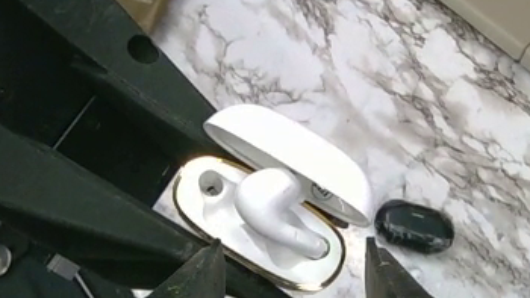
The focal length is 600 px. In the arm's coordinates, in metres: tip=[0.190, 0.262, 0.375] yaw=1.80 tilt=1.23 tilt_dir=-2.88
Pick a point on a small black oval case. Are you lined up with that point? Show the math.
Small black oval case: pixel (414, 224)
Going straight down, the gripper lands at: (300, 270)
Error right in the picture ≈ 0.061 m
Error up in the picture ≈ 0.101 m
Picture right, in the arm's axes = (cos(yaw), sin(yaw)) = (cos(1.80), sin(1.80)) = (-0.227, 0.974)
Picture up, in the arm's axes = (-sin(yaw), cos(yaw)) = (-0.974, -0.227)
Move = error right × picture right + error up × picture up = 0.061 × (-0.227, 0.974) + 0.101 × (-0.974, -0.227) = (-0.112, 0.036) m
Goal = tip + move = (0.190, 0.262) + (-0.112, 0.036) = (0.078, 0.298) m
Length of the move = √((-0.112)² + 0.036²) = 0.118 m
Lined up (within 0.02 m)? 0.118 ≥ 0.02, so no
